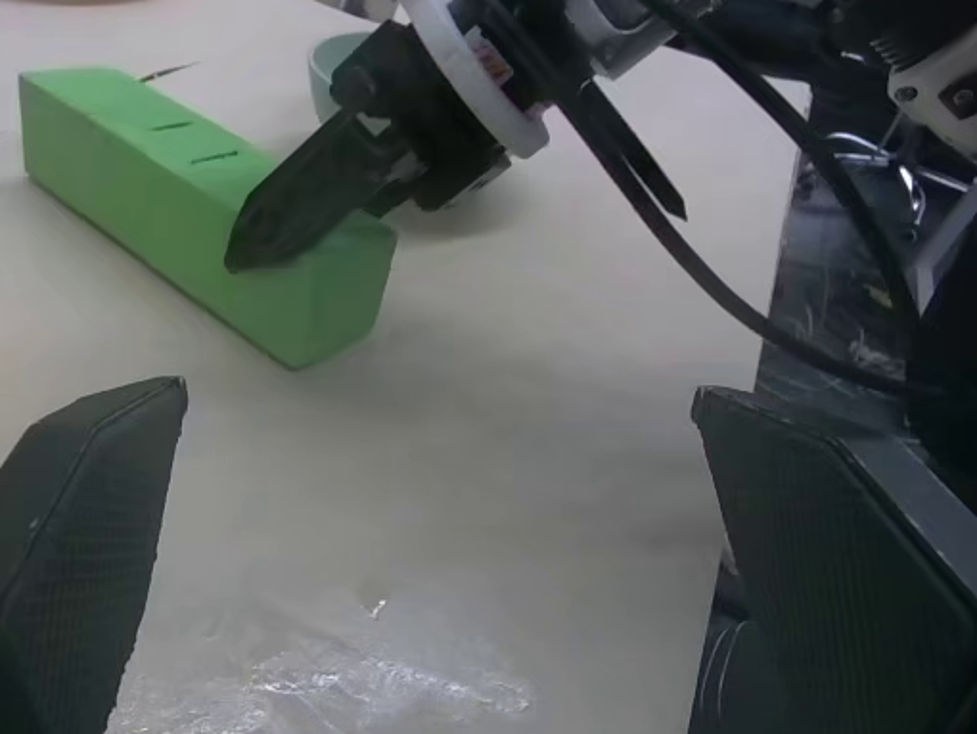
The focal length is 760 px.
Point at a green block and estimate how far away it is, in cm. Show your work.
Pixel: (129, 158)
Edges: (157, 268), (235, 136)
Size in pixels = √((235 − 157)² + (268 − 136)²) = 153 px
Actual size ≈ 6.1 cm
Depth = focal length × actual size ÷ size in pixels = 760 × 6.1 ÷ 153 = 30.3 cm
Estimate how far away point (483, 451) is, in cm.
27.2
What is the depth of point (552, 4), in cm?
21.9
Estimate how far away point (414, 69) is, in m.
0.22
